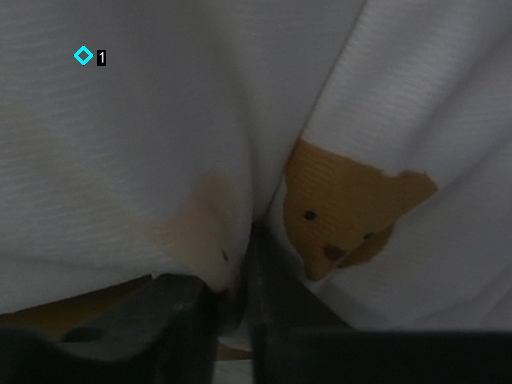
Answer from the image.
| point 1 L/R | left |
